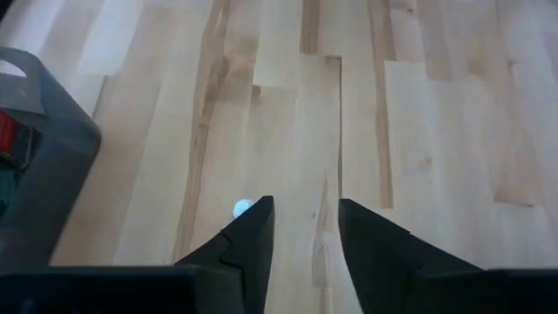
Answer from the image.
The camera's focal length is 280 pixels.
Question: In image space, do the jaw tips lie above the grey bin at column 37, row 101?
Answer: No.

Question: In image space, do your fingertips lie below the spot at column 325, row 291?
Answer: No.

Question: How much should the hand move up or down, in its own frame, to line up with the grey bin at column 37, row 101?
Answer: You'd move 2.9cm up.

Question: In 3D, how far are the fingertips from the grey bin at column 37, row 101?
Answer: Close to 18.9cm.

